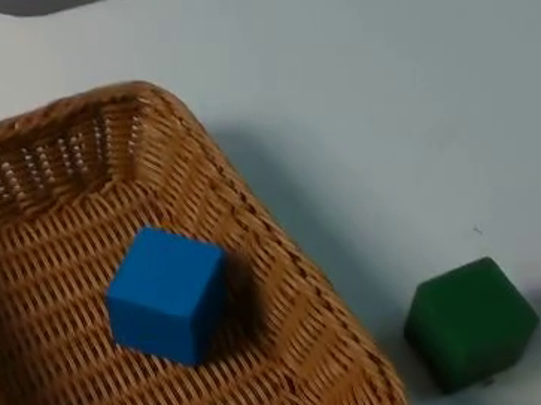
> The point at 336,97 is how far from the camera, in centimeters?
66.9 centimeters
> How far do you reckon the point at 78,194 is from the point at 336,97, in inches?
8.0 inches
